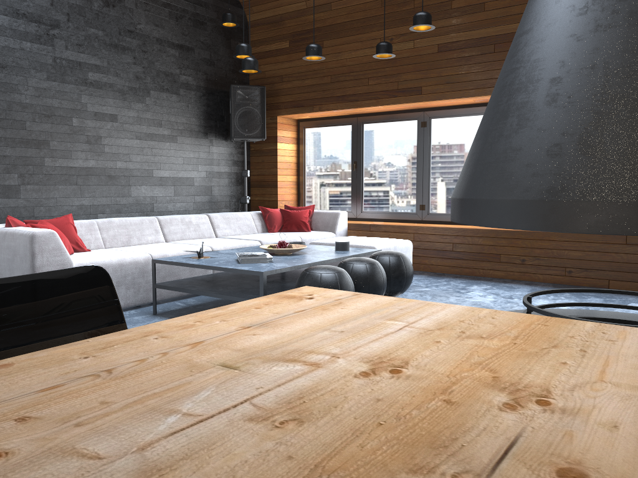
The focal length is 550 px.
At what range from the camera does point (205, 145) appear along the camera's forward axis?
7175mm

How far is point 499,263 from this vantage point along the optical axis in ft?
19.6

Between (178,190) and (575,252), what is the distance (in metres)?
4.56

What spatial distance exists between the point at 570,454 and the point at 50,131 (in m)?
5.89

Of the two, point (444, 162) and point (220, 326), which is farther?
point (444, 162)

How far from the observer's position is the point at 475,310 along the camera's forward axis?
44.3 inches

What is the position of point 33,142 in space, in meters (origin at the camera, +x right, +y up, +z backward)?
(-2.76, 0.92, -5.35)

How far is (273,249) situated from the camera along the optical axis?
14.5 ft

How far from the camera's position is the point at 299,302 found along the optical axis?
3.95 feet

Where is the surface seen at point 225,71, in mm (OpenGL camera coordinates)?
(-1249, 2236, -7410)

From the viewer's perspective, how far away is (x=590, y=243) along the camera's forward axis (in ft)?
17.8

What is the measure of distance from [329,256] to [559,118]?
2.90 metres

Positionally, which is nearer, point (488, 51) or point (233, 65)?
point (488, 51)

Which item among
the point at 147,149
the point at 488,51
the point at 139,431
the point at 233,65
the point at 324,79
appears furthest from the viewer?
the point at 233,65

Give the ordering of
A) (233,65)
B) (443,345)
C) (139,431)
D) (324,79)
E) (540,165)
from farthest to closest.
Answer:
(233,65)
(324,79)
(540,165)
(443,345)
(139,431)

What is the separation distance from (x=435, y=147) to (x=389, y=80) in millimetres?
983

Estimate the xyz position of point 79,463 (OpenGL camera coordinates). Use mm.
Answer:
(-216, -204, -498)

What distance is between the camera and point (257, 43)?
7667mm

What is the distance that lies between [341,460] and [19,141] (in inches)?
222

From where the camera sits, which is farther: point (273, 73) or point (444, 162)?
point (273, 73)

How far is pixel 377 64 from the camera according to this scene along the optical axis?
6.63m

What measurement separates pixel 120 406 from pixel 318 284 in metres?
2.86

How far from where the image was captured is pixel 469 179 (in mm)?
1863
